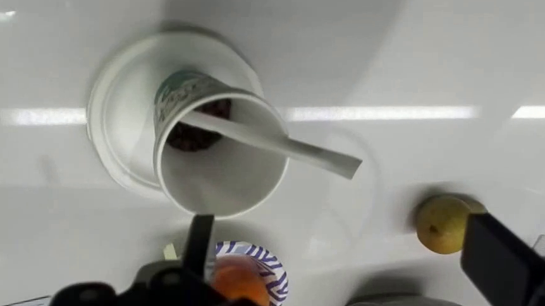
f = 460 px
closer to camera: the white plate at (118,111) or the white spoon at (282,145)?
the white spoon
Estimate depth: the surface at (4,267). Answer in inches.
about 15.6 inches
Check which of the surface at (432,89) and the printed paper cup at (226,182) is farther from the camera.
the surface at (432,89)
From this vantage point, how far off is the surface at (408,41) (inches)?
about 17.8 inches
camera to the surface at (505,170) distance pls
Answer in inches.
about 22.6 inches
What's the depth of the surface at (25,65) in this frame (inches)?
about 13.5 inches
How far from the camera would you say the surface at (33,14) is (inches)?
about 13.1 inches
